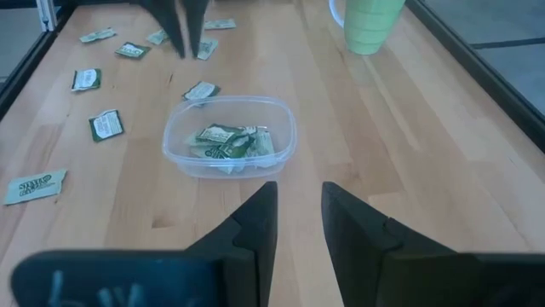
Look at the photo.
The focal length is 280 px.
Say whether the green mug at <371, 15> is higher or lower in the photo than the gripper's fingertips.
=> Higher.
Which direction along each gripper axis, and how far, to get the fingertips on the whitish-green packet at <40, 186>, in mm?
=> 277 millimeters to the left, 90 millimeters down, 184 millimeters forward.
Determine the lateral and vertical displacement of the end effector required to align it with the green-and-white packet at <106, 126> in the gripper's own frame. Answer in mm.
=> 235 millimeters to the left, 42 millimeters down.
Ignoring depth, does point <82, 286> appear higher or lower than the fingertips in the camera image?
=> Lower.
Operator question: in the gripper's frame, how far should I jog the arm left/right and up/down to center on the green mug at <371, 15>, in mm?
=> 139 millimeters to the right, 104 millimeters up.
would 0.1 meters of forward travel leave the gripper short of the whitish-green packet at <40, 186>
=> Yes.
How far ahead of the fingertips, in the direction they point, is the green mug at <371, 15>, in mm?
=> 364 millimeters.
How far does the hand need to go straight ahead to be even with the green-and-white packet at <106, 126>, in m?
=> 0.265 meters.
